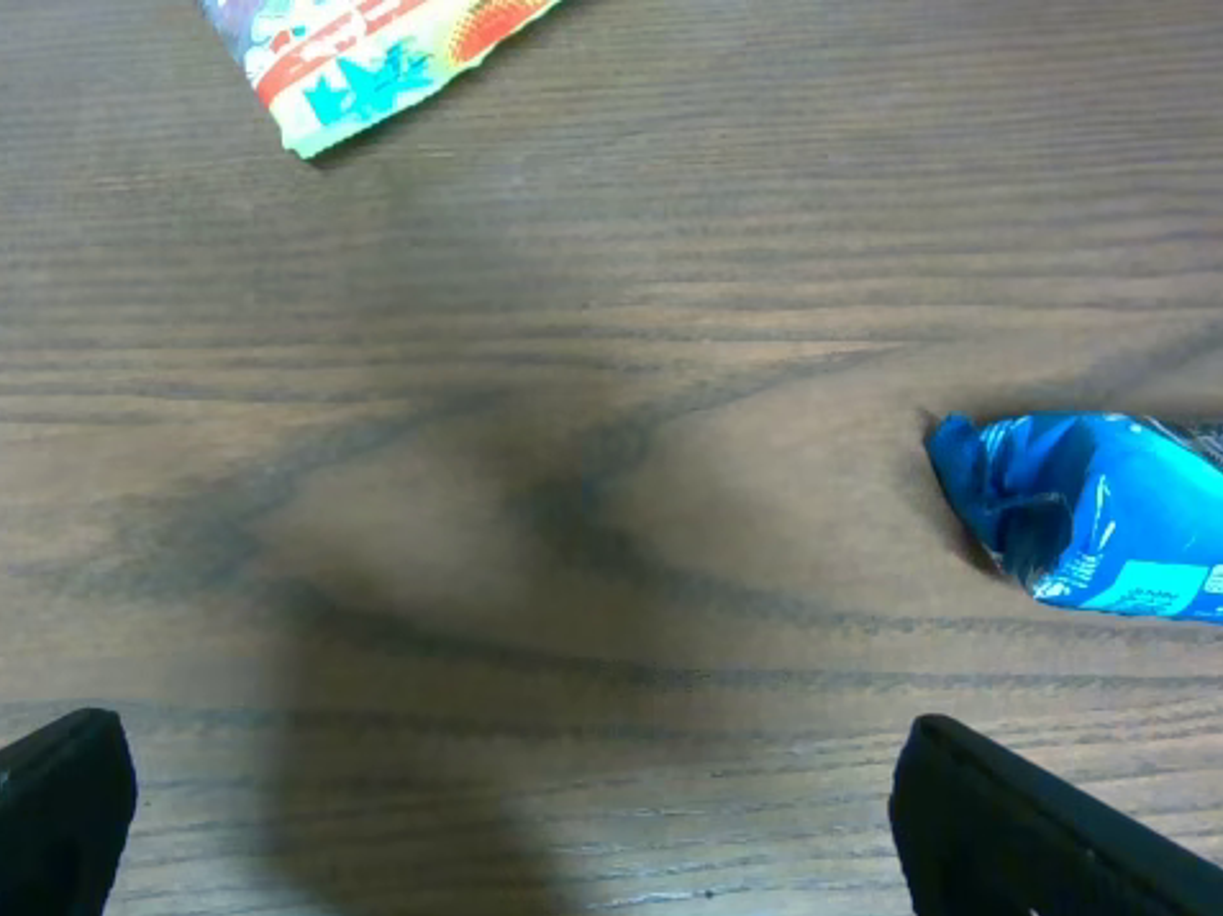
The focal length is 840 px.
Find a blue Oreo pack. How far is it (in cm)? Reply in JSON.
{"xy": [1147, 517], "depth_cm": 16.5}
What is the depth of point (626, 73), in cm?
25.6
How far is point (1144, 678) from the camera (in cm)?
19.2
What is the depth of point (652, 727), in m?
0.189
